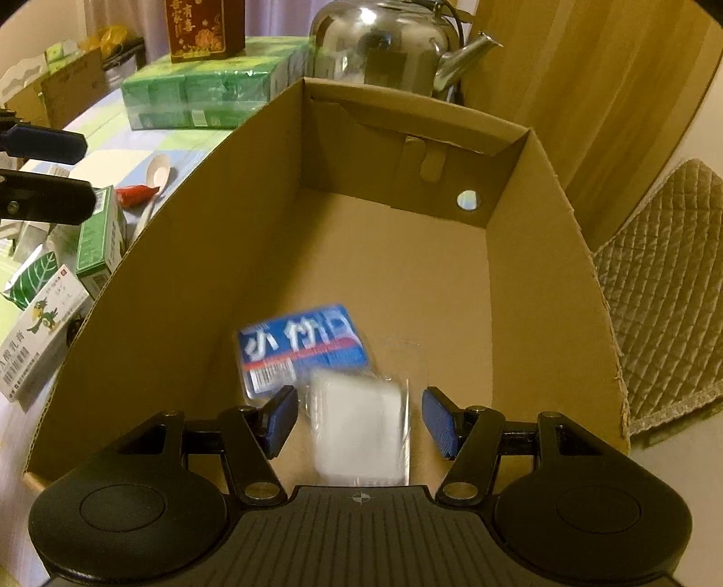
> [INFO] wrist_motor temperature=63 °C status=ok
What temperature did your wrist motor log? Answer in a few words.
63 °C
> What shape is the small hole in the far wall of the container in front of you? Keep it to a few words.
Round, slightly oval
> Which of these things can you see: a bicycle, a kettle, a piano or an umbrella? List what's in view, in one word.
Kettle
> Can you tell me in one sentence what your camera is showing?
A black gripper is over an open cardboard box holding a blue packet and a white item in clear wrapping, with a cluttered table to the left and a shiny kettle behind.
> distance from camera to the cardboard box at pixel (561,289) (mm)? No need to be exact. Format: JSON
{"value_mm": 171}
